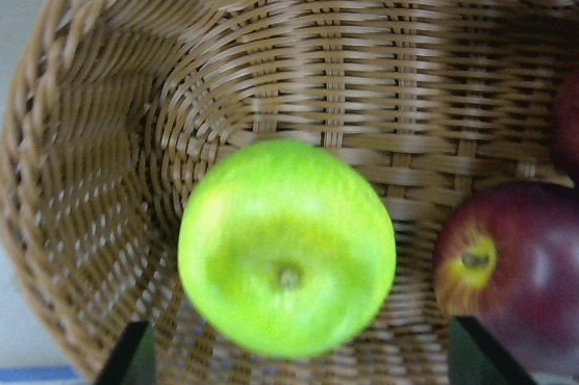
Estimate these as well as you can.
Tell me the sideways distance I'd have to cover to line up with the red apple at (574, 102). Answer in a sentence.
In the left-right direction, the red apple at (574, 102) is displaced from the claw by 11.4 centimeters to the right.
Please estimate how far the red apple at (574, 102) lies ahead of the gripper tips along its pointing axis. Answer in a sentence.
In the gripper's forward direction, the gap from the tips to the red apple at (574, 102) measures 4.2 centimeters.
